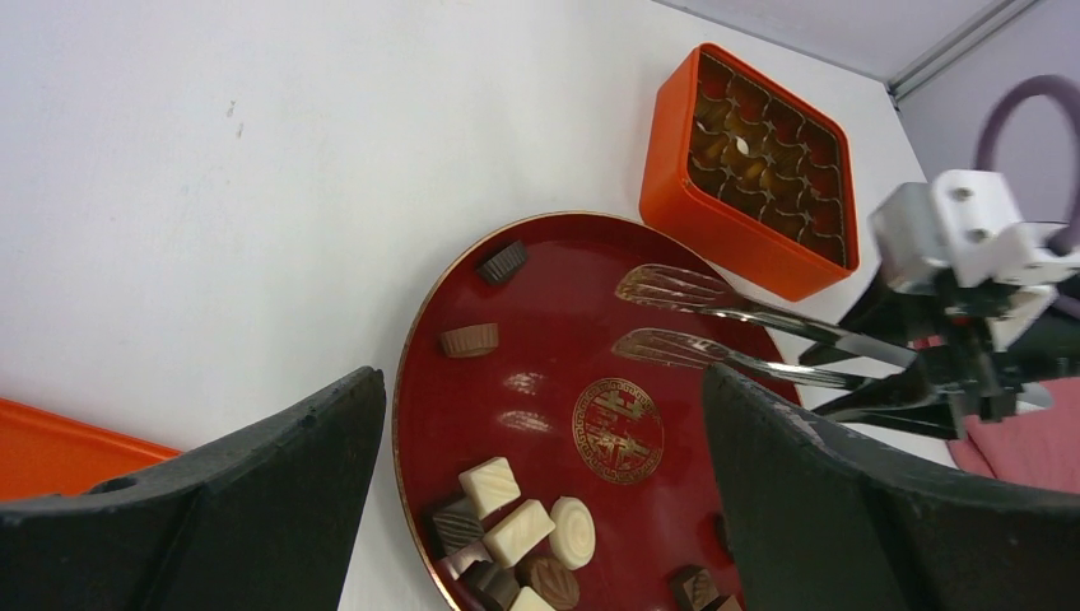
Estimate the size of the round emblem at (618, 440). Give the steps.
Actual span: about 6.8 cm
Endpoints: (618, 378), (618, 483)
Span in the image = 483 - 378 = 105 px
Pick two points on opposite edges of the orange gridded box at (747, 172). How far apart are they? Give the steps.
Actual span: about 20.1 cm
Endpoints: (654, 119), (856, 235)
Span in the image = sqrt((856 - 654)^2 + (235 - 119)^2) = 233 px
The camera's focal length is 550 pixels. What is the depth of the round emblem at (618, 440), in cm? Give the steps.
Depth = focal length * actual span / span in the image = 550 * 6.8 / 105 = 35.6 cm
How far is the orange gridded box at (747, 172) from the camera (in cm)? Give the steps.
Depth = focal length * actual span / span in the image = 550 * 20.1 / 233 = 47.4 cm
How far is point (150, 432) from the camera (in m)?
0.255
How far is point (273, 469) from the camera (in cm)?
8.8
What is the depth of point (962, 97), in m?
0.741
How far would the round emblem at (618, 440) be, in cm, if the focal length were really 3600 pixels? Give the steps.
Depth = focal length * actual span / span in the image = 3600 * 6.8 / 105 = 233.1 cm
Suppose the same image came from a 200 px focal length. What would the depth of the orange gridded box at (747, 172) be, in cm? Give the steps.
Depth = focal length * actual span / span in the image = 200 * 20.1 / 233 = 17.3 cm
